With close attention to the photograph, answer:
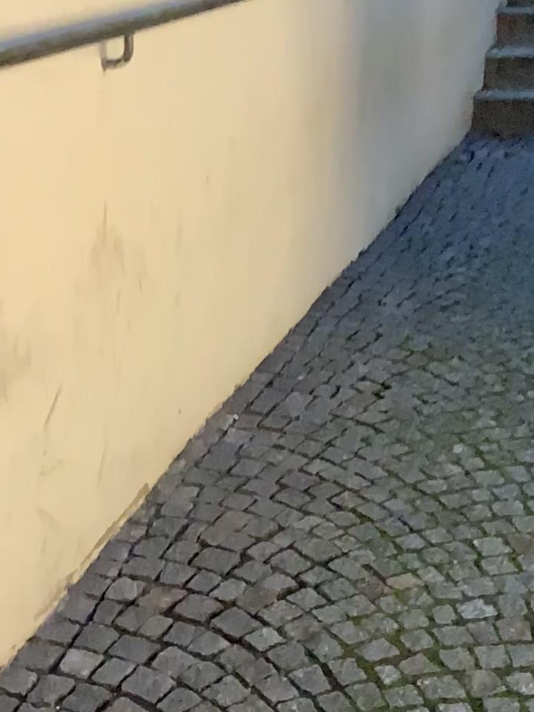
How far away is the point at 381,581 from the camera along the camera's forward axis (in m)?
2.01

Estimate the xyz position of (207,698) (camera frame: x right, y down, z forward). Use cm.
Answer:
(-9, 50, 169)

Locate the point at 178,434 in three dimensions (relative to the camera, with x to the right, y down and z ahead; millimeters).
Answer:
(-184, 165, 2479)

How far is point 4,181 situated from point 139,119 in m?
0.51

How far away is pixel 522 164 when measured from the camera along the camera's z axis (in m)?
4.92

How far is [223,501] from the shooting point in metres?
2.28

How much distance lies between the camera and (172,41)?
2313 mm

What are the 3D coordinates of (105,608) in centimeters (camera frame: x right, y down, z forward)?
(-26, 41, 192)

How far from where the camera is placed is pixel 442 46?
4.99 meters

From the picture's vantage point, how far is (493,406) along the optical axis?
2696 mm

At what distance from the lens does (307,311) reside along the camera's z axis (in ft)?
10.8

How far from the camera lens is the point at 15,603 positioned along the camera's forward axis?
1.81m

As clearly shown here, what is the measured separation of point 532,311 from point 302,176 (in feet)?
2.41

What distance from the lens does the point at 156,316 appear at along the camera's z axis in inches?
91.2
